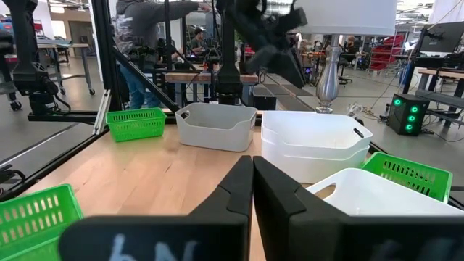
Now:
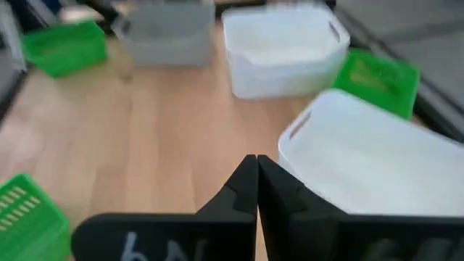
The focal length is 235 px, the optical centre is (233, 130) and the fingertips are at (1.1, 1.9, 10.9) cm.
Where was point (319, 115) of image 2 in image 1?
[344, 187]
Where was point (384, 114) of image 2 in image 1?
[405, 189]
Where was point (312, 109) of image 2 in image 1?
[336, 180]
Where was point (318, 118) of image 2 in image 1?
[343, 190]
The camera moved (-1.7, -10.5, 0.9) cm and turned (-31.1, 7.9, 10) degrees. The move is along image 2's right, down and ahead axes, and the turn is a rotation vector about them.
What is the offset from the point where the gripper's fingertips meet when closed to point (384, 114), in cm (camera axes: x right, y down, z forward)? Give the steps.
In image 1: (405, 189)
Lens distortion: small
With the camera's turn undone = (405, 189) rotated by (31.1, -7.9, -10) degrees = (362, 31)
Shift in y = 31 - 114 = -83 px
Pixels from centre = 31 - 130 = -99 px
Depth = (focal length * move down - pixels from centre * move ahead) / shift = (235 * (-10.5) - (-99) * 0.9) / (-83) = (-2467.5 - (-89.1)) / (-83) = -2378.4 / (-83) = 28.7 cm
Right of the camera ≈ 18.7 cm
Down from the camera ≈ -2.0 cm
From the fingertips = (right, down, depth) - fingertips = (18.7, -2.0, 28.7) - (1.1, 1.9, 10.9) = (17.6, -3.9, 17.8) cm
Between the fingers? no
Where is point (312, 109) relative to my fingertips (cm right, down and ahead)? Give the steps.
In image 1: (336, 180)
Lens distortion: small
With the camera's turn undone = (336, 180) rotated by (31.1, -7.9, -10) degrees = (299, 33)
Shift in y = 33 - 109 = -76 px
Pixels from centre = 33 - 130 = -97 px
Depth = (focal length * move down - pixels from centre * move ahead) / shift = (235 * (-10.5) - (-97) * 0.9) / (-76) = (-2467.5 - (-87.3)) / (-76) = -2380.2 / (-76) = 31.3 cm
Right of the camera = (x - centre x) * depth / focal length = (312 - 233) * 31.3 / 235 = 10.5 cm
Down from the camera = (y - centre y) * depth / focal length = (109 - 130) * 31.3 / 235 = -2.8 cm
From the fingertips = (right, down, depth) - fingertips = (10.5, -2.8, 31.3) - (1.1, 1.9, 10.9) = (9.4, -4.7, 20.4) cm
Between the fingers? no
